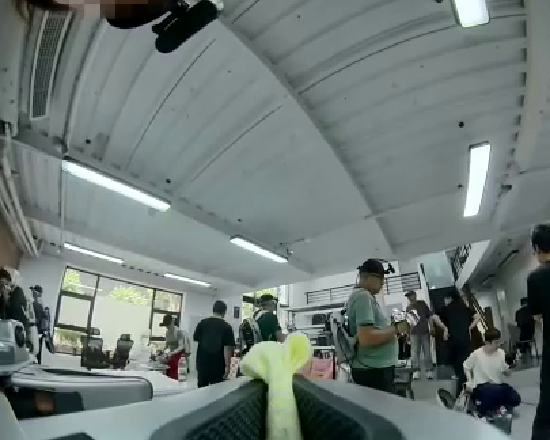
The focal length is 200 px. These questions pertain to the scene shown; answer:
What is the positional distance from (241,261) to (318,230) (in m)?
2.02

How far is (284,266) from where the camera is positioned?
4.92 metres

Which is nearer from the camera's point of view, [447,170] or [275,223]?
[447,170]

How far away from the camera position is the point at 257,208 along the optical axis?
10.061 feet

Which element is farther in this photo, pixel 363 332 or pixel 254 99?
pixel 254 99

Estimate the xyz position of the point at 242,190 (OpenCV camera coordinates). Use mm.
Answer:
(-424, -389, 2745)

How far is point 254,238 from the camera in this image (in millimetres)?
3820

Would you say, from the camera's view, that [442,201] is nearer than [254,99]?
No

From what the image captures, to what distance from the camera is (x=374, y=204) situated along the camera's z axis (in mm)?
2910

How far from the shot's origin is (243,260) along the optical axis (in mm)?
4566

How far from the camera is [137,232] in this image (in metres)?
3.51

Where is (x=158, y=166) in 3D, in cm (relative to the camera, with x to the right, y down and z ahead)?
(-136.3, -68.4, 231.8)

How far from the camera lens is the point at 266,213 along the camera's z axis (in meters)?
3.18

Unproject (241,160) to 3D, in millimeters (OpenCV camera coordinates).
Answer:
(-374, -665, 2333)

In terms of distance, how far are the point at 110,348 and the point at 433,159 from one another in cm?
764.4

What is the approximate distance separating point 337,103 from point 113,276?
6441mm

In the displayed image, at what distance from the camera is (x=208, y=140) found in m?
2.09

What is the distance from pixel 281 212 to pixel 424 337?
356.4 centimetres

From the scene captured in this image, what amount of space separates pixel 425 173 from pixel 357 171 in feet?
2.93

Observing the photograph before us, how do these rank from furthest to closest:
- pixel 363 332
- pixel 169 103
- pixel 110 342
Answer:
pixel 110 342 → pixel 169 103 → pixel 363 332

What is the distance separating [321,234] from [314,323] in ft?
6.35

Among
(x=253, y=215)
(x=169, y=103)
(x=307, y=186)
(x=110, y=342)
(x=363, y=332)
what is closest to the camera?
(x=363, y=332)

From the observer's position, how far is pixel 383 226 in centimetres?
337.3
